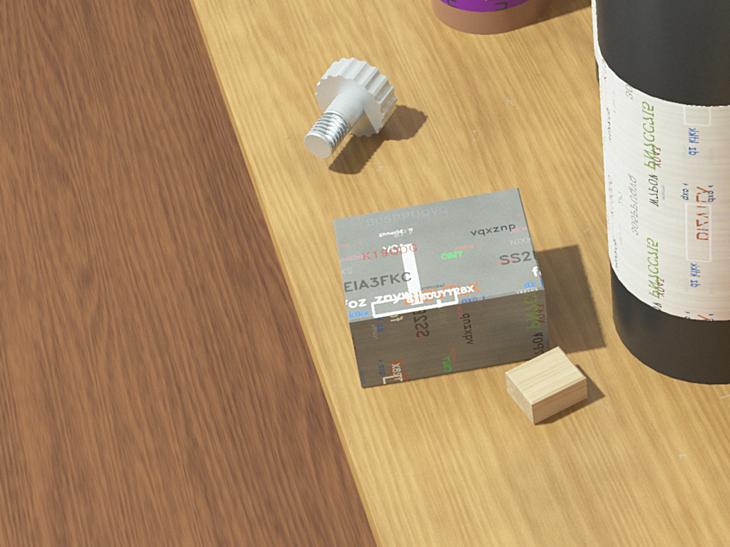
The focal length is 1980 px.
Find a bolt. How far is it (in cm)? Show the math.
Pixel: (349, 105)
Edges: (313, 153), (377, 69)
Size in the image = √((377 − 313)² + (153 − 69)²) = 106 px
Physical size ≈ 5.2 cm
Distance = focal length × physical size ÷ size in the image = 1980 × 5.2 ÷ 106 = 97.1 cm
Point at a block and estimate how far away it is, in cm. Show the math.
Pixel: (546, 384)
Edges: (514, 400), (578, 369)
Size in the image = √((578 − 514)² + (400 − 369)²) = 71 px
Physical size ≈ 3.0 cm
Distance = focal length × physical size ÷ size in the image = 1980 × 3.0 ÷ 71 = 83.7 cm
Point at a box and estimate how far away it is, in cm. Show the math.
Pixel: (442, 288)
Edges: (346, 304), (539, 270)
Size in the image = √((539 − 346)² + (304 − 270)²) = 196 px
Physical size ≈ 8.3 cm
Distance = focal length × physical size ÷ size in the image = 1980 × 8.3 ÷ 196 = 83.8 cm
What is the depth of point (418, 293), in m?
0.833
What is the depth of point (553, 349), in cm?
84.0
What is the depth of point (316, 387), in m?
1.955
